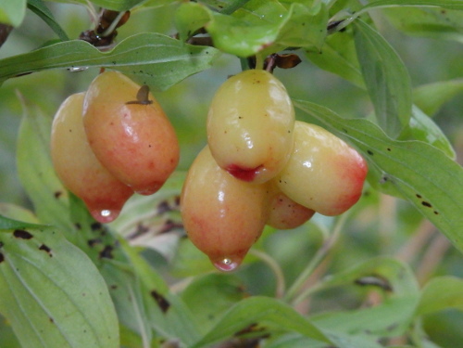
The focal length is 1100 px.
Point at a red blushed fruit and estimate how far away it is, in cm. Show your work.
Position in the image: (84, 164)
Edge pixels: (58, 109), (111, 220)
Size in pixels = sqrt((111 - 58)^2 + (220 - 109)^2) = 123 px
Real size ≈ 1.8 cm
Distance = focal length * real size / size in pixels = 1100 * 1.8 / 123 = 16.1 cm
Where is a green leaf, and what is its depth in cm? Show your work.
Position in the image: (40, 168)
Edge pixels: (23, 99), (54, 225)
Size in pixels = sqrt((54 - 23)^2 + (225 - 99)^2) = 130 px
Real size ≈ 2.3 cm
Distance = focal length * real size / size in pixels = 1100 * 2.3 / 130 = 19.5 cm
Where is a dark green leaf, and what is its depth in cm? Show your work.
Position in the image: (383, 79)
Edge pixels: (360, 20), (401, 130)
Size in pixels = sqrt((401 - 360)^2 + (130 - 20)^2) = 117 px
Real size ≈ 1.8 cm
Distance = focal length * real size / size in pixels = 1100 * 1.8 / 117 = 16.9 cm
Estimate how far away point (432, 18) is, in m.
0.181
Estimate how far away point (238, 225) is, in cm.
14.9
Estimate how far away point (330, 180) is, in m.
0.150
